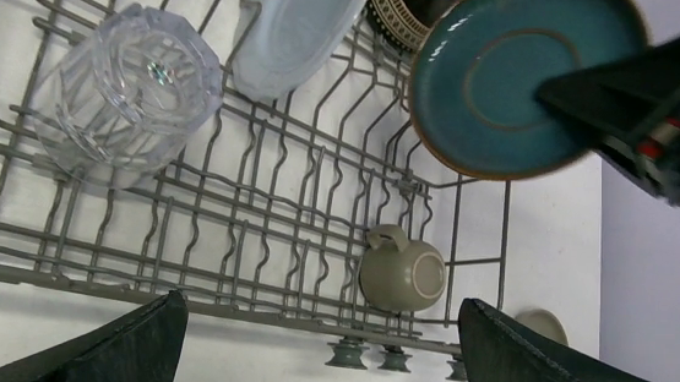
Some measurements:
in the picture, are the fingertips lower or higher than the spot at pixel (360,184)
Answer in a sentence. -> In the picture, the fingertips appear lower than the spot at pixel (360,184).
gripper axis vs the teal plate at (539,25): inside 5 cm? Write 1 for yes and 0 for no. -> 0
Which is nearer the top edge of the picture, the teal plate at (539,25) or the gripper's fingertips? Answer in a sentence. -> The teal plate at (539,25) is nearer the top of the picture than the gripper's fingertips.
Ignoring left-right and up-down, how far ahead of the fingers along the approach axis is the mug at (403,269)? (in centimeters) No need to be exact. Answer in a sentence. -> Counting only the direction the gripper points, the mug at (403,269) is ahead of the jaw tips by 16 cm.
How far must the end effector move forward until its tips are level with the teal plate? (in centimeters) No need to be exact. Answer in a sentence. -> Projected onto the approach axis, the distance from the fingertips to the teal plate comes to 21 cm.
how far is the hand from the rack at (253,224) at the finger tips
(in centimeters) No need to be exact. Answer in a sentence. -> Right now, the rack is 23 cm from the gripper tips.
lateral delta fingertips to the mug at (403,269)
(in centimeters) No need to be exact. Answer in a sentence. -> The sideways correction needed to align the end effector with the mug at (403,269) is 6 cm to the right.
